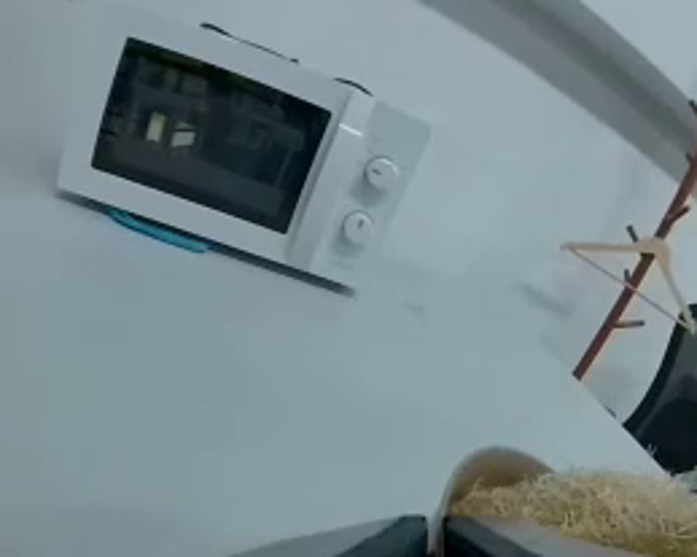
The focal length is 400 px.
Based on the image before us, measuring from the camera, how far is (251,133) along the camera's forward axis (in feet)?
1.589

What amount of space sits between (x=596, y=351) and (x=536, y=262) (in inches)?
12.34

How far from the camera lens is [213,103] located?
471 mm

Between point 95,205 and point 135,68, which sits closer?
point 135,68

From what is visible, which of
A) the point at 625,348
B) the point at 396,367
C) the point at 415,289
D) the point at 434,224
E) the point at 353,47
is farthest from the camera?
the point at 625,348

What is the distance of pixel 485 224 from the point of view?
1059mm

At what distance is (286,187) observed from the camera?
0.506m

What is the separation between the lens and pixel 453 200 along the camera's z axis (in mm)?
1030

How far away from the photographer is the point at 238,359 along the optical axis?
1.110ft

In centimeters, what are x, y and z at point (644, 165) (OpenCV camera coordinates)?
(88.7, -37.2, 102.5)

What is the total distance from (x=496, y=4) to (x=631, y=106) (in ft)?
1.624

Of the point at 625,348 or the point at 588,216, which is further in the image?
the point at 625,348

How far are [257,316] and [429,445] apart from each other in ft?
0.708

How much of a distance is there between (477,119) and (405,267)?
17.96 inches

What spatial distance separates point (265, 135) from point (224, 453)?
0.371 meters

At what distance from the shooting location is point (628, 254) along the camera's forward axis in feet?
3.472

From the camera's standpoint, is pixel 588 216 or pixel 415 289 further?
pixel 588 216

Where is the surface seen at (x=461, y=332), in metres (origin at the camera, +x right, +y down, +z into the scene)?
(0.173, 0.082, 0.603)

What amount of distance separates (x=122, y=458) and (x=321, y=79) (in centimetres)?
43.2

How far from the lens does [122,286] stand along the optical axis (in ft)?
1.223

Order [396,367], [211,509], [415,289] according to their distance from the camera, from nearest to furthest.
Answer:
[211,509] → [396,367] → [415,289]

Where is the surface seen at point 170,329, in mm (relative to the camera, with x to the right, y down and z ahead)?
(-152, 41, 340)

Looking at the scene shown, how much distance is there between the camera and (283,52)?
0.885 m
